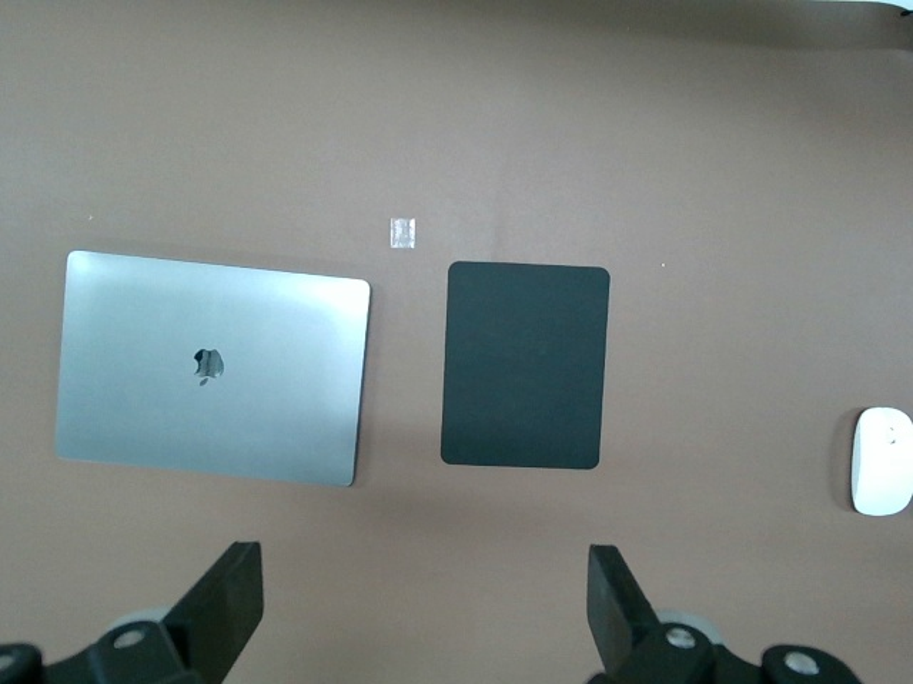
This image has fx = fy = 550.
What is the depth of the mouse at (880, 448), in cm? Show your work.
Physical span: about 11.2 cm
Opposite edges: (880, 408), (880, 516)
Span in the image = 516 - 408 = 108 px
Distance = focal length * physical span / span in the image = 550 * 11.2 / 108 = 57.0 cm
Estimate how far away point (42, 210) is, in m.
0.552
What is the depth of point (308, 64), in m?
0.546
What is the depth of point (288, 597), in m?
0.575
